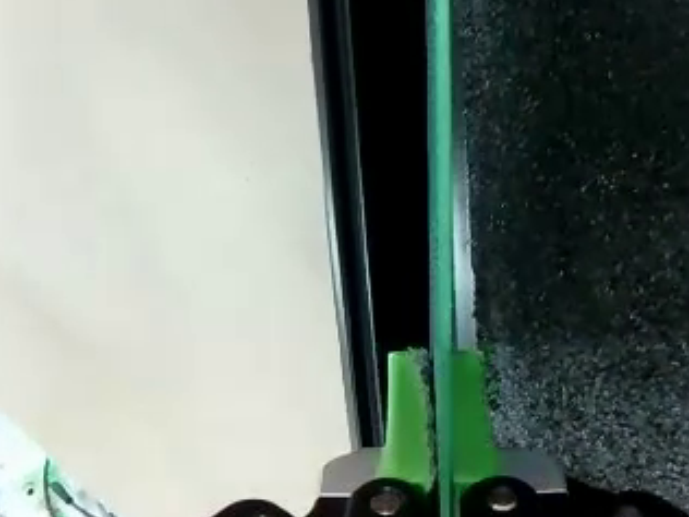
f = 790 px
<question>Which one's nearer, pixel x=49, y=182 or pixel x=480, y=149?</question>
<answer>Pixel x=480, y=149 is nearer the lens.</answer>
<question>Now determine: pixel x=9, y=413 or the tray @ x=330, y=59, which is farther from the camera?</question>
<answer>Pixel x=9, y=413 is further.</answer>
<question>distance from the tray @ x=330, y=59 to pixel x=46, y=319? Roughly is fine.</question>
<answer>About 33 centimetres.</answer>
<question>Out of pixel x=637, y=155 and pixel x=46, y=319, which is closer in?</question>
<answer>Pixel x=637, y=155 is closer.</answer>
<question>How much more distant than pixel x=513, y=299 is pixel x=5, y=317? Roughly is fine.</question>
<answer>It's 31 centimetres farther away.</answer>
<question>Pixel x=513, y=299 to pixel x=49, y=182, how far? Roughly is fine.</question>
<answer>Estimated: 27 centimetres.</answer>
